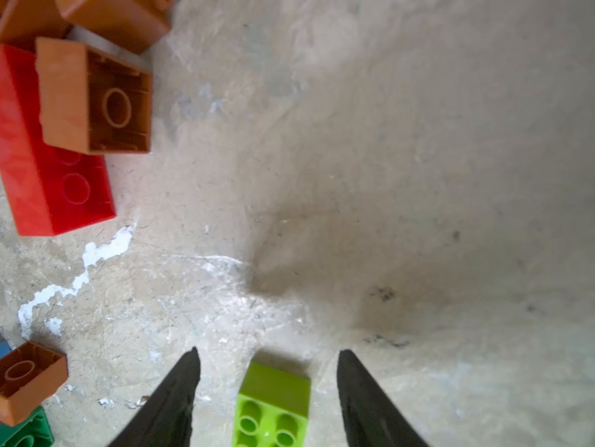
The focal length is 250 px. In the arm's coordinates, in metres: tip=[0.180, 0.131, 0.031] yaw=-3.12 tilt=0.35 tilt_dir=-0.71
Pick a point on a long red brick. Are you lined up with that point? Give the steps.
Long red brick: at (38, 147)
Spot straight below the gripper: (281, 325)
Offset right in the image ~ -0.087 m
Offset up in the image ~ 0.074 m
Image right, in the arm's axes = (cos(yaw), sin(yaw)) = (cos(-3.12), sin(-3.12)) = (-1.000, -0.022)
Image up, in the arm's axes = (-sin(yaw), cos(yaw)) = (0.022, -1.000)
Move = offset right * image right + offset up * image up = -0.087 * (-1.000, -0.022) + 0.074 * (0.022, -1.000) = (0.089, -0.072) m
Goal = tip + move = (0.180, 0.131) + (0.089, -0.072) = (0.269, 0.059) m
Distance to move = sqrt(0.089**2 + (-0.072)**2) = 0.114 m
Lined up (within 0.02 m)? 0.114 >= 0.02, so no
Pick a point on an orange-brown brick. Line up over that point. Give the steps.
Orange-brown brick: at (92, 97)
Spot straight below the gripper: (281, 325)
Offset right in the image ~ -0.064 m
Offset up in the image ~ 0.090 m
Image right, in the arm's axes = (cos(yaw), sin(yaw)) = (cos(-3.12), sin(-3.12)) = (-1.000, -0.022)
Image up, in the arm's axes = (-sin(yaw), cos(yaw)) = (0.022, -1.000)
Move = offset right * image right + offset up * image up = -0.064 * (-1.000, -0.022) + 0.090 * (0.022, -1.000) = (0.066, -0.089) m
Goal = tip + move = (0.180, 0.131) + (0.066, -0.089) = (0.246, 0.042) m
Distance to move = sqrt(0.066**2 + (-0.089)**2) = 0.111 m
Lined up already (within 0.02 m)? 0.111 >= 0.02, so no
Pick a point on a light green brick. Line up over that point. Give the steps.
Light green brick: at (273, 402)
Spot straight below the gripper: (281, 325)
Offset right in the image ~ 0.000 m
Offset up in the image ~ -0.025 m
Image right, in the arm's axes = (cos(yaw), sin(yaw)) = (cos(-3.12), sin(-3.12)) = (-1.000, -0.022)
Image up, in the arm's axes = (-sin(yaw), cos(yaw)) = (0.022, -1.000)
Move = offset right * image right + offset up * image up = 0.000 * (-1.000, -0.022) + (-0.025) * (0.022, -1.000) = (-0.001, 0.025) m
Goal = tip + move = (0.180, 0.131) + (-0.001, 0.025) = (0.179, 0.156) m
Distance to move = sqrt((-0.001)**2 + 0.025**2) = 0.025 m
Lined up already (within 0.02 m)? 0.025 >= 0.02, so no
